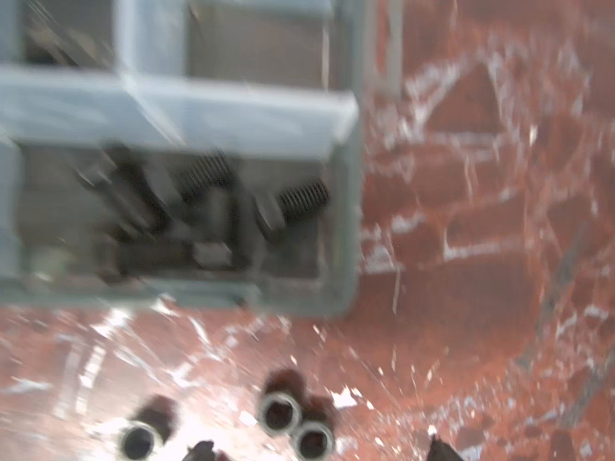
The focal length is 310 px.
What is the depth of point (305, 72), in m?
0.153
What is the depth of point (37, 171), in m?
0.145
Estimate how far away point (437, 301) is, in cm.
16.8
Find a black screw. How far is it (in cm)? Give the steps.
Location: (297, 203)
Edges: (256, 217), (327, 202)
Apparent size = sqrt((327 - 256)^2 + (217 - 202)^2) = 73 px
Actual size: about 3.4 cm
Depth = focal length * actual size / apparent size = 310 * 3.4 / 73 = 14.4 cm
